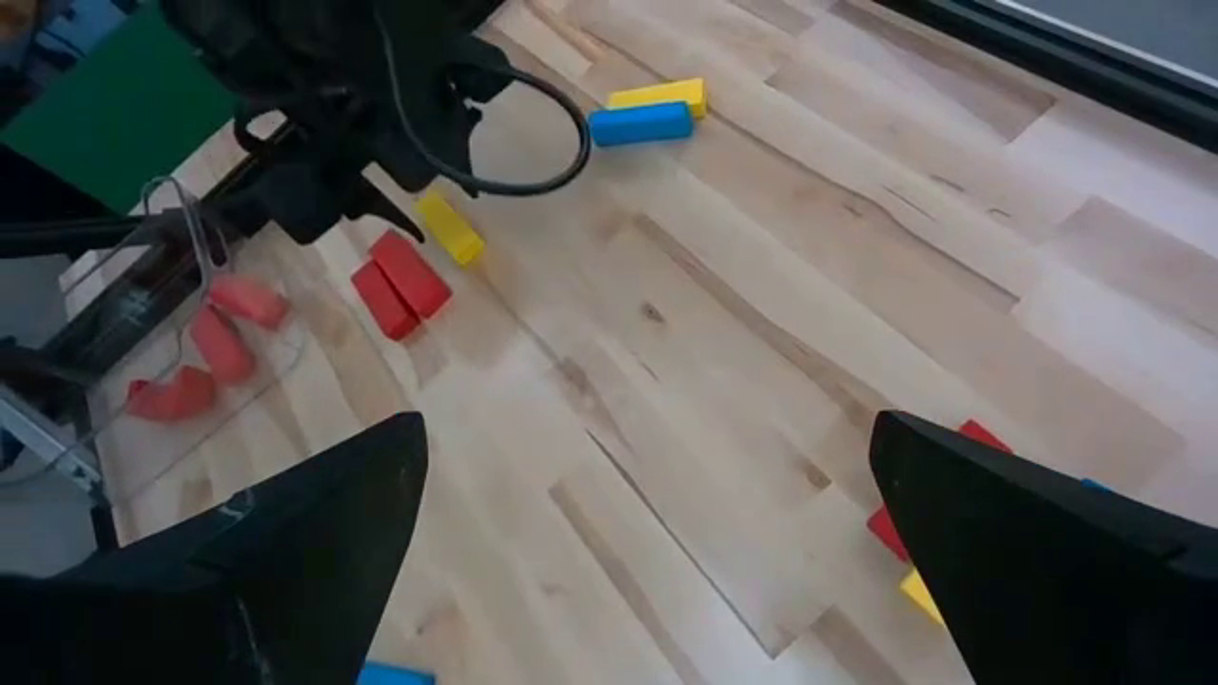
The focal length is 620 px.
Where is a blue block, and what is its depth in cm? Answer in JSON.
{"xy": [653, 122], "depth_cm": 45.3}
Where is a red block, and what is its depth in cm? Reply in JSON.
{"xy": [421, 286], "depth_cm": 47.9}
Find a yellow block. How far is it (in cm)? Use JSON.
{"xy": [682, 92], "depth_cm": 45.7}
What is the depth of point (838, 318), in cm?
37.1
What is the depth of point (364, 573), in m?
0.084
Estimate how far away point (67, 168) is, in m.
1.287
